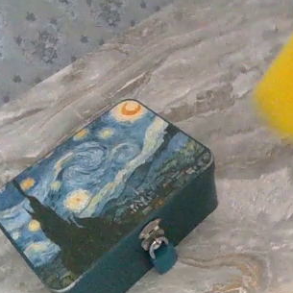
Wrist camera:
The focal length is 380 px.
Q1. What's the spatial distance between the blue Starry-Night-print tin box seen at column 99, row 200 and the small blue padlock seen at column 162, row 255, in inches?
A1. About 2.9in

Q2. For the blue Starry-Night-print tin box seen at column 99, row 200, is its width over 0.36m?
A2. No

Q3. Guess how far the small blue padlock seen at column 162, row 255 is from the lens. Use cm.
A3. About 33.7cm

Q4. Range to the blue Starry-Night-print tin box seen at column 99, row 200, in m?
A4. About 0.317m

